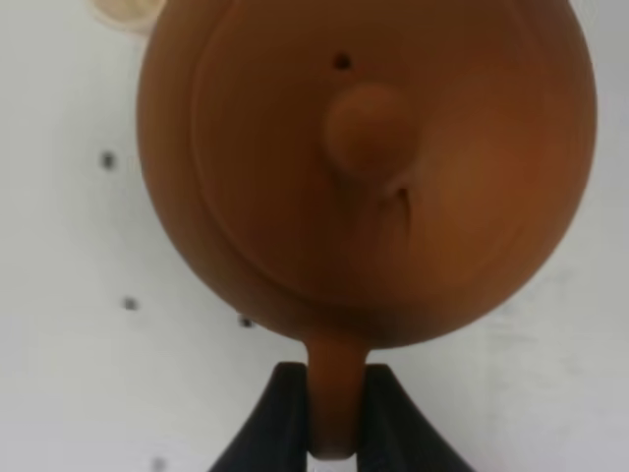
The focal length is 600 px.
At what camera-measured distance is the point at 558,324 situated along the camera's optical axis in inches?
8.96

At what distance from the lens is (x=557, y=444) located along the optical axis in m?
0.238

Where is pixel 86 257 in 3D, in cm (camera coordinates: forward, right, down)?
(32.4, -12.2, 1.3)

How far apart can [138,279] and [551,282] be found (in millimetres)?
198

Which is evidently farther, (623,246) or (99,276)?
(99,276)

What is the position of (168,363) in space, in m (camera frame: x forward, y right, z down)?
(0.313, -0.075, 0.068)

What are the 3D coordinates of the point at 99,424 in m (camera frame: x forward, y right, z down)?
(0.344, -0.122, 0.110)

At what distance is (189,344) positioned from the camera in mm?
303

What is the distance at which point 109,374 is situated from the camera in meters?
0.333

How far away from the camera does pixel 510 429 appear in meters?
0.245

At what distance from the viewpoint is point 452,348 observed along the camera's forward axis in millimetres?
249

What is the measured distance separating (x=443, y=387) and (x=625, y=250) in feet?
0.300

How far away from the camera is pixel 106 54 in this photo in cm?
29.0

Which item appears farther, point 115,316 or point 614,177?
point 115,316

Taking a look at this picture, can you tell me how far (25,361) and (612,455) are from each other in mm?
321

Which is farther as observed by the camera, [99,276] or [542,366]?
[99,276]

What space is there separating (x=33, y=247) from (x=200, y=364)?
0.409 ft

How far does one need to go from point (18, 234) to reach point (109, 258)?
2.83 inches

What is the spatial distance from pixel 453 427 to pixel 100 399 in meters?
0.199

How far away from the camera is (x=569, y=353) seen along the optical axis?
228 mm

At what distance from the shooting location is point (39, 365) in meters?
0.362
